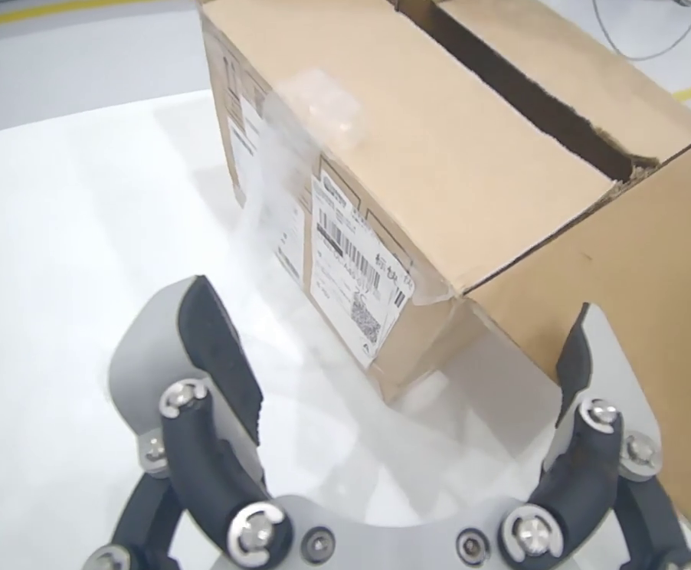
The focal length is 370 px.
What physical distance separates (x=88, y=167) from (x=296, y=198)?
0.255 metres

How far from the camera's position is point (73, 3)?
5.759 feet

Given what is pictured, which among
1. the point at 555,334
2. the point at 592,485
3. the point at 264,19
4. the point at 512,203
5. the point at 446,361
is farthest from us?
the point at 446,361

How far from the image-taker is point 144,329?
0.304ft

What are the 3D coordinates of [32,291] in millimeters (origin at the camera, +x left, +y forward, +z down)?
(231, 290, 5)

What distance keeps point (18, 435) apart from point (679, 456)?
0.344 metres

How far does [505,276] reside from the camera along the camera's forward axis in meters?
0.139

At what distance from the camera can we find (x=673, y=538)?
0.196 feet

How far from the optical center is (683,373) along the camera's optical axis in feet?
0.405

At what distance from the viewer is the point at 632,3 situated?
10.605 feet

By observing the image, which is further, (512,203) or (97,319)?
(97,319)

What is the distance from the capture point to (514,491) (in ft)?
0.777

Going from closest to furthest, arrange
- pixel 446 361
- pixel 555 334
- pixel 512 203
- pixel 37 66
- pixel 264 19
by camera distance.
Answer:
pixel 555 334 → pixel 512 203 → pixel 264 19 → pixel 446 361 → pixel 37 66

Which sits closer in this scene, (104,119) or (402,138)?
(402,138)

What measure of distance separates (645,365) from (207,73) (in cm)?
184.1

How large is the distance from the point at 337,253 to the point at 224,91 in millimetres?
137

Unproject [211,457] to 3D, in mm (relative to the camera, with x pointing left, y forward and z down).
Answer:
(27, 75, 34)

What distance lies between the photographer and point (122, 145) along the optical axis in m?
0.378

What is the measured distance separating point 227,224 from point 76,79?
162.4cm

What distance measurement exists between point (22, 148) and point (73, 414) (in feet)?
0.889

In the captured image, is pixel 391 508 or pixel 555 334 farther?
pixel 391 508

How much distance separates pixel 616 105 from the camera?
0.788 ft

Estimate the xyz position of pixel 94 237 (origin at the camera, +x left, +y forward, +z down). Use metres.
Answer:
(0.205, 0.320, -0.039)
